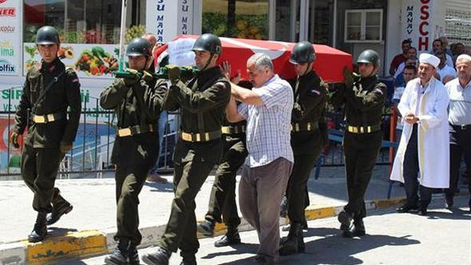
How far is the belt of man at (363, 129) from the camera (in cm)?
733.6
